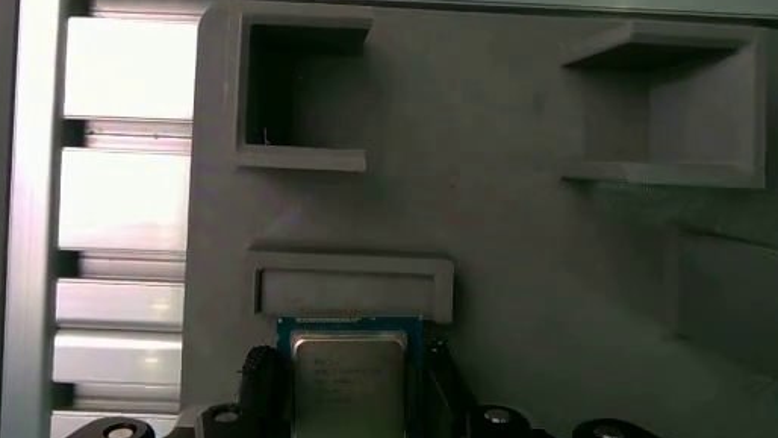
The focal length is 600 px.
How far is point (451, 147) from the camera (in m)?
0.177
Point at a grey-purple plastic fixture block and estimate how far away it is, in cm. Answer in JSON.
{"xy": [672, 93], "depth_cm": 16.4}
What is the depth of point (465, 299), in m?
0.175
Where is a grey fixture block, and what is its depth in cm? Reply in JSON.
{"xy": [292, 282], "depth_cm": 16.6}
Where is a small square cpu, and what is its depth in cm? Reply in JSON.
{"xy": [353, 366], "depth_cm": 14.6}
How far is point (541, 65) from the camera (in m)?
0.178
